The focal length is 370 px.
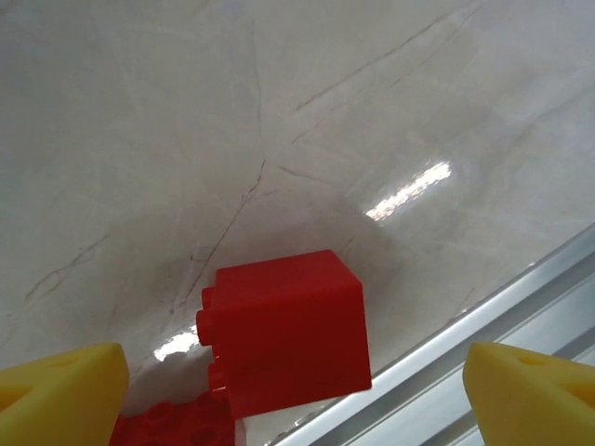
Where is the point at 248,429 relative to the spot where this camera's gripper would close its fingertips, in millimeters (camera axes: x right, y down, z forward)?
(-17, 39, 38)

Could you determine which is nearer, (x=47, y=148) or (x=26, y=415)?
(x=26, y=415)

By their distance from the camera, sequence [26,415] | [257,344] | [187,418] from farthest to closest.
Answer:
1. [187,418]
2. [257,344]
3. [26,415]

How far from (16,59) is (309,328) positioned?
4.16 inches

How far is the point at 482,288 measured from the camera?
5.28 inches

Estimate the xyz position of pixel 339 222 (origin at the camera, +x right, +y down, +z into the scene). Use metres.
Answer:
(0.016, -0.001, 0.120)

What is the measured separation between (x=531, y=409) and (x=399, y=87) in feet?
0.299

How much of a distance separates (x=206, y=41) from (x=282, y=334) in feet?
0.274

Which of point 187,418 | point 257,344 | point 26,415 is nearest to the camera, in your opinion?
point 26,415

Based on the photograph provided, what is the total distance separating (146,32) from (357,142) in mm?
69

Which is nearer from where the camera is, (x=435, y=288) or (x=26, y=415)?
(x=26, y=415)

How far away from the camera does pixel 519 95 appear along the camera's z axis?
121 mm

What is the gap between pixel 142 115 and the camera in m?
0.105

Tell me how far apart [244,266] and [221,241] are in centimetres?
1.1

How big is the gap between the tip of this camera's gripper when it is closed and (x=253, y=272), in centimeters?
3.0

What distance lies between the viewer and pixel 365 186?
0.119m

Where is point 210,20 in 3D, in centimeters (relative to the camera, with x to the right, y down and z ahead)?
(-2.3, -5.8, 10.2)

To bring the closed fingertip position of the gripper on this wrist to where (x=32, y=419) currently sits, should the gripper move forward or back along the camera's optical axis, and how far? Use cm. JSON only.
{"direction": "back", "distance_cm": 3.1}

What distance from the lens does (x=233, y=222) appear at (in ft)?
0.377

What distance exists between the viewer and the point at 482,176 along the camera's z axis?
12.5 centimetres

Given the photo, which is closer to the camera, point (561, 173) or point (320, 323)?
point (320, 323)

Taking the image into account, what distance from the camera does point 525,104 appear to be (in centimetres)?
12.2

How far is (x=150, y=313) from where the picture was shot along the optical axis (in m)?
0.117

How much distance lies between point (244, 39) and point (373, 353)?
4.44 inches

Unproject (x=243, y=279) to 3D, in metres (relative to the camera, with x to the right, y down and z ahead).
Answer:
(-0.014, 0.016, 0.106)

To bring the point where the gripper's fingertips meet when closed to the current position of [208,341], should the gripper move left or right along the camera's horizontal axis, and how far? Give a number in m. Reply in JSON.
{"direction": "left", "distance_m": 0.022}

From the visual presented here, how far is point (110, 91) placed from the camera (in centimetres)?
10.2
